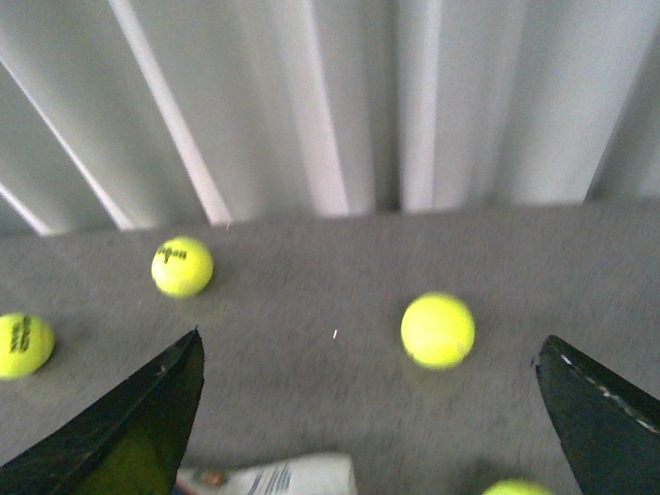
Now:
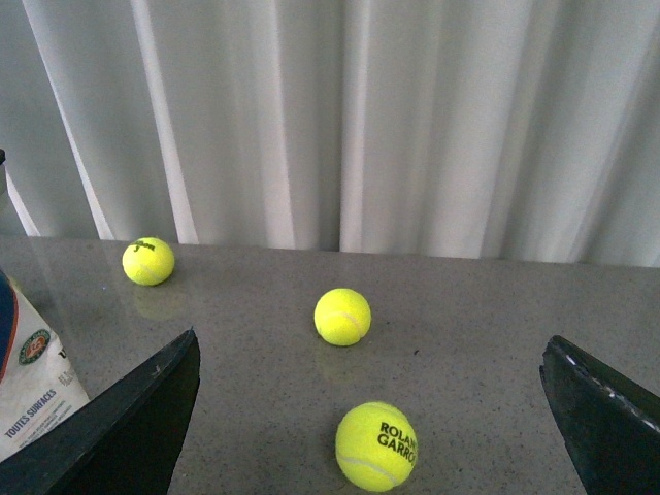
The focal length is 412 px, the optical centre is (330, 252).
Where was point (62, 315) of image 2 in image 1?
[103, 347]
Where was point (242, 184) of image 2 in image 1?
[274, 146]
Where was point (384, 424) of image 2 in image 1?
out of view
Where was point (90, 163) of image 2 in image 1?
[83, 152]
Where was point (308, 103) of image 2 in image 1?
[352, 31]
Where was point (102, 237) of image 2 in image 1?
[121, 227]
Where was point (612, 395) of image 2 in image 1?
on the gripper
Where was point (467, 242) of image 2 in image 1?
[572, 181]
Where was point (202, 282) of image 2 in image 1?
[250, 279]
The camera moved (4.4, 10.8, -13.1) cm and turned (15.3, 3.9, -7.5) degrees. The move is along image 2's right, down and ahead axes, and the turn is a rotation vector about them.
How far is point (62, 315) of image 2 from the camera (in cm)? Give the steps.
Same point in image 1: (103, 347)
Lens distortion: small
Corrected for the turn = (103, 347) rotated by (-15.3, -3.9, 7.5) degrees = (20, 442)
Parallax in y = 442 − 315 = 127 px
Pixels from centre = 442 − 252 = 190 px
Depth = (focal length × move down − pixels from centre × move ahead) ÷ parallax = (412 × 10.8 − 190 × (-13.1)) ÷ 127 = (4449.6 − (-2489)) ÷ 127 = 6938.6 ÷ 127 = 54.6 cm
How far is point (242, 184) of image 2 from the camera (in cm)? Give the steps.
Same point in image 1: (274, 146)
Lens distortion: small
Corrected for the turn = (274, 146) rotated by (-15.3, -3.9, 7.5) degrees = (254, 249)
Parallax in y = 249 − 184 = 65 px
Pixels from centre = 249 − 252 = -3 px
Depth = (focal length × move down − pixels from centre × move ahead) ÷ parallax = (412 × 10.8 − (-3) × (-13.1)) ÷ 65 = (4449.6 − 39.3) ÷ 65 = 4410.3 ÷ 65 = 67.9 cm
